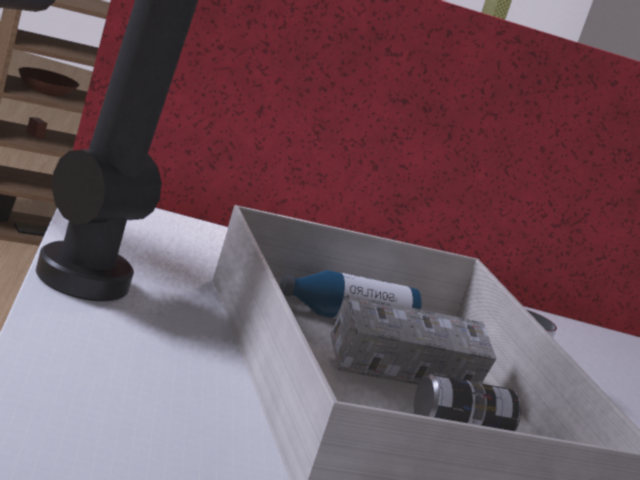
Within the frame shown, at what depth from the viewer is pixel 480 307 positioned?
1.802 meters

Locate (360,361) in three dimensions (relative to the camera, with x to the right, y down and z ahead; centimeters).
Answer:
(5.4, 16.1, 157.0)

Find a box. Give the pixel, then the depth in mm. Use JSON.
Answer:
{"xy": [409, 343], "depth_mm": 1562}

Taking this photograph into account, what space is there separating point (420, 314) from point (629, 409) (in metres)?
0.395

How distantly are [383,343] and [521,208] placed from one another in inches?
26.69

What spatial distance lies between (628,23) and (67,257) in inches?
214.74

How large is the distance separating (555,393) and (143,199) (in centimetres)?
59.5

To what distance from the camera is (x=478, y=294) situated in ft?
5.963

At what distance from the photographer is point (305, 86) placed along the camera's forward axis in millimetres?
2041

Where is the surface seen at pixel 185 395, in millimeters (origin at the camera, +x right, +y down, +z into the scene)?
(-156, 180, 1375)

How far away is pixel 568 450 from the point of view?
4.181 ft

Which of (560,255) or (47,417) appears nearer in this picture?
(47,417)

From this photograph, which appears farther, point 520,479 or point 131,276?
point 131,276

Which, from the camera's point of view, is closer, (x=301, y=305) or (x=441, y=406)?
(x=441, y=406)

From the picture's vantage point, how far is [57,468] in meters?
1.145

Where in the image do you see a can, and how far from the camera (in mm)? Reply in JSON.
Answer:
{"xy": [467, 402], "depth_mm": 1466}

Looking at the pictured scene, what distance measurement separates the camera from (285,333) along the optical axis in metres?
1.379

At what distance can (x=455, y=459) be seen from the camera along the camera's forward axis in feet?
4.082

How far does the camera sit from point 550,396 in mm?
1561
